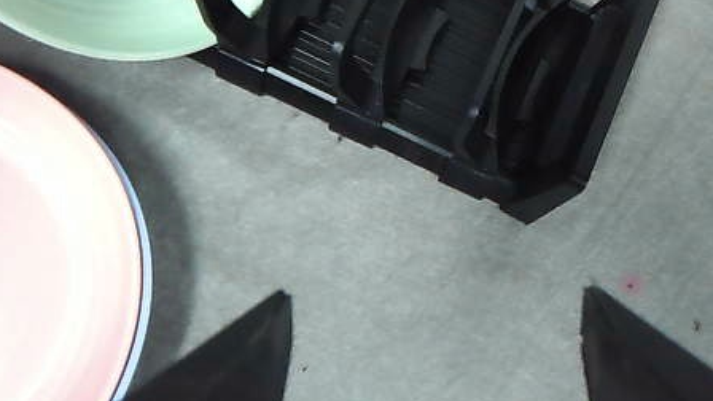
Q1. Should someone behind the camera, looking the same way, grab the pink plate seen at (x=29, y=242) with their right or left hand if they want to reach across their body?
A1. right

Q2. If I add a logo on one half, which half makes it overlap the part of the pink plate seen at (x=29, y=242), left or right?
A2. left

